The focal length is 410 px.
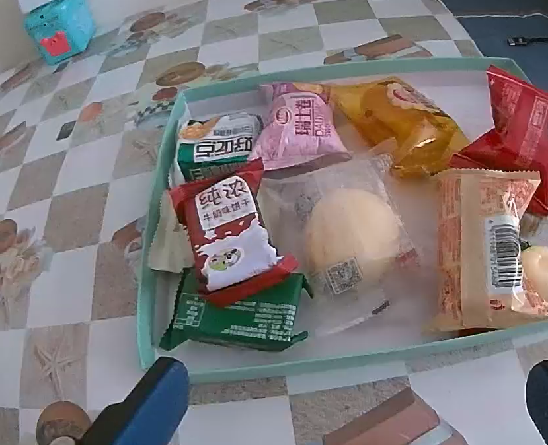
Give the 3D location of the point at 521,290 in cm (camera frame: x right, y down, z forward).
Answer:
(11.3, 3.1, 16.1)

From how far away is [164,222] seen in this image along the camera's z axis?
0.825 feet

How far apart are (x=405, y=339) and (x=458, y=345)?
0.099 feet

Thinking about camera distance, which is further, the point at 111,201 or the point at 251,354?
the point at 111,201

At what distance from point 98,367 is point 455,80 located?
1.160 feet

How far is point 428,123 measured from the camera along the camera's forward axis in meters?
0.235

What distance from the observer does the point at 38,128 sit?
0.401 m

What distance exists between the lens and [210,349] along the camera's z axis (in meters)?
0.226

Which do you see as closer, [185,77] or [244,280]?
[244,280]

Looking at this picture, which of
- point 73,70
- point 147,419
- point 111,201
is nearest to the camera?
point 147,419

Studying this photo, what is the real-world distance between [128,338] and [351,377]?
0.141 m

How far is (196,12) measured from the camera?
47.5 cm

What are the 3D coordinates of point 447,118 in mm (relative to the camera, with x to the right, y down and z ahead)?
(109, -69, 240)

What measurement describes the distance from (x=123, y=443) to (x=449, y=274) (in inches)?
6.46

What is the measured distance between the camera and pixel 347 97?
11.07 inches

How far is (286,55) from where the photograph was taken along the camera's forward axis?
37.8 cm

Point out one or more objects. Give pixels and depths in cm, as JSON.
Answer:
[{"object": "red biscuit packet", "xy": [230, 232], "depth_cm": 20.9}, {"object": "green-and-white packet", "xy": [219, 151], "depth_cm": 27.5}, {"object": "cream wrapper", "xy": [162, 238], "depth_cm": 24.9}, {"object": "pink packet", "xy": [298, 129], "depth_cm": 25.2}, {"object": "small pale jelly cup", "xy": [543, 268], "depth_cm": 17.8}, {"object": "checkered bench", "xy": [281, 444], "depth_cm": 19.0}]

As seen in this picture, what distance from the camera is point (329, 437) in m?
0.187
